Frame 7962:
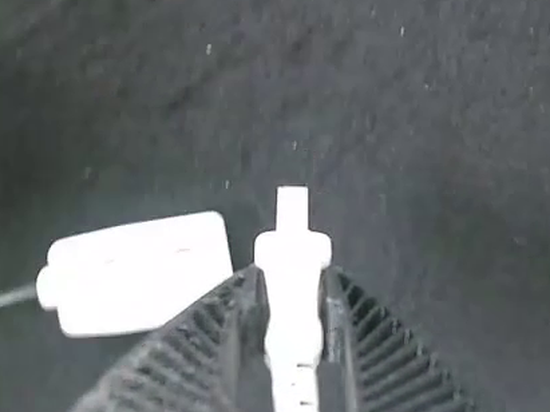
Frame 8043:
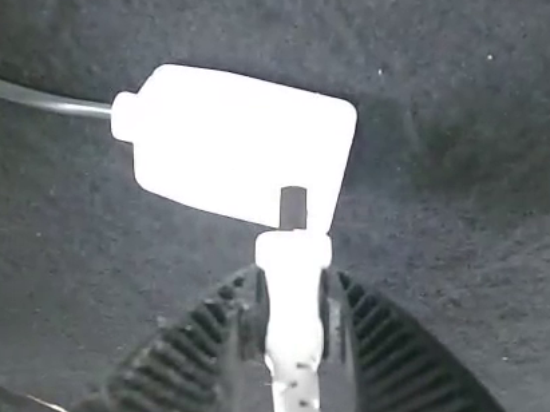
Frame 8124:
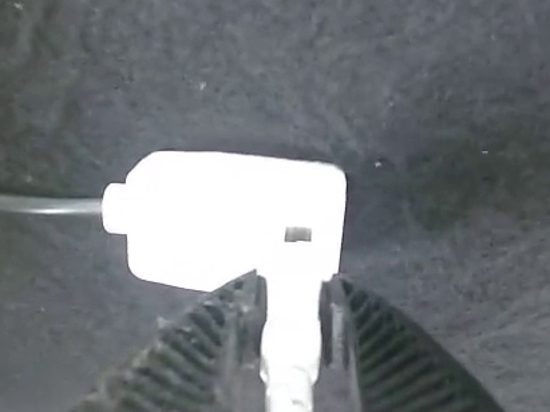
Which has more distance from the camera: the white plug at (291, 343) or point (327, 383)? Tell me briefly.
My answer is point (327, 383).

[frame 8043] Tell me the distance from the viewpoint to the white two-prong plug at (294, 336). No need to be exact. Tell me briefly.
Somewhere near 12 cm.

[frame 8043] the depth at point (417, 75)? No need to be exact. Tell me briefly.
Around 13 cm.

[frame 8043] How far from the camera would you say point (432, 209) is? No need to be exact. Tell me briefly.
Looks like 16 cm.

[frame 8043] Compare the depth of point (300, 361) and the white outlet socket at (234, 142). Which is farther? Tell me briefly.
Looks like the white outlet socket at (234, 142).

